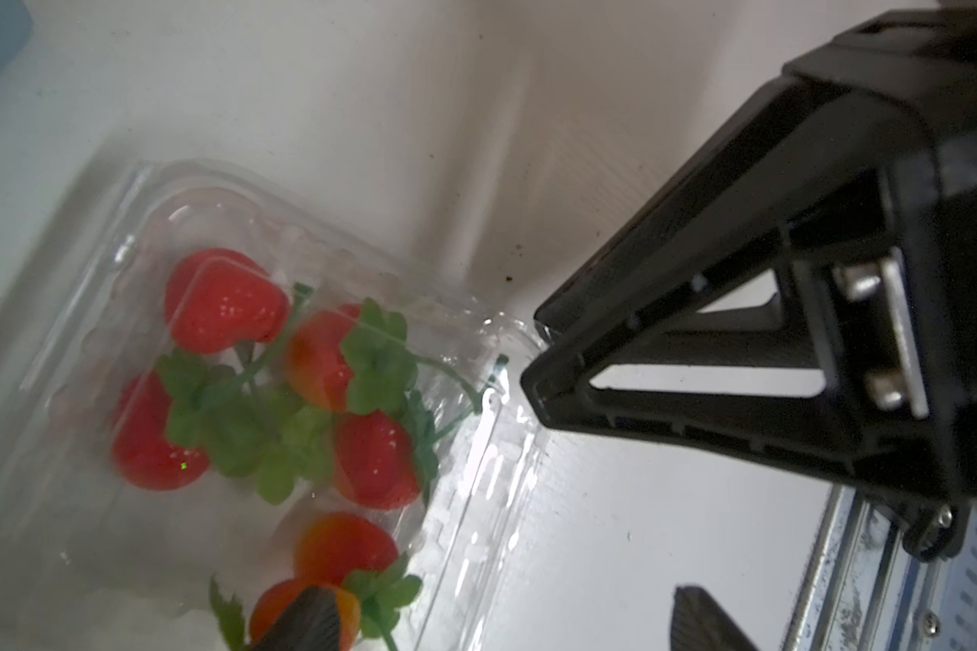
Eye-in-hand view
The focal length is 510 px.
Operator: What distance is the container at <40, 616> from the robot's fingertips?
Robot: 10.5 cm
